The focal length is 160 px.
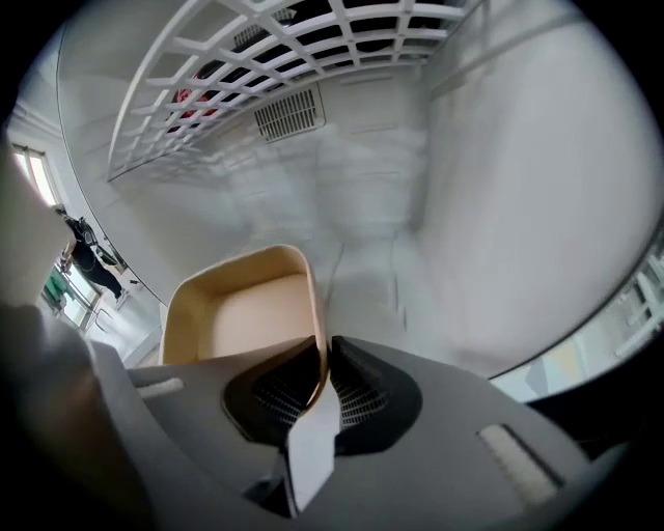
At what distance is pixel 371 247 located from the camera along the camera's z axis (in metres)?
0.21

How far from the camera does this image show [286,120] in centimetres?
15.2

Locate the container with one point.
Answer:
(249,311)

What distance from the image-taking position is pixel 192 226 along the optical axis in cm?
20.5

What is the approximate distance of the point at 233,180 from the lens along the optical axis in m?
0.23

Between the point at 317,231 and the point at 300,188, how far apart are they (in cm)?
7.4

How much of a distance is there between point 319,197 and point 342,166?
0.186 ft

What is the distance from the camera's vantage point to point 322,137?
0.16 m

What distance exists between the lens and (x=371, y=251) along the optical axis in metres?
0.21

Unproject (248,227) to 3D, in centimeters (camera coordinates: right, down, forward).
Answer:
(-17.3, -6.9, 30.3)

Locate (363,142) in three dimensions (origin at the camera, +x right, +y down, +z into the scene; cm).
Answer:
(3.8, -13.6, 15.3)

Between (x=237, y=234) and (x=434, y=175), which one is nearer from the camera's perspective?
(x=434, y=175)

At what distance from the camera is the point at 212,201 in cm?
23.1

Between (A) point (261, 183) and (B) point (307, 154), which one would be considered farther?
(A) point (261, 183)

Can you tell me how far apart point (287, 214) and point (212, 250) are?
6.14 inches

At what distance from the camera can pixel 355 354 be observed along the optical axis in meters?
0.08

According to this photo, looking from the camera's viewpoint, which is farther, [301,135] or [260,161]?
[260,161]

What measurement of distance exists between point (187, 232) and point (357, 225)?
27.2cm
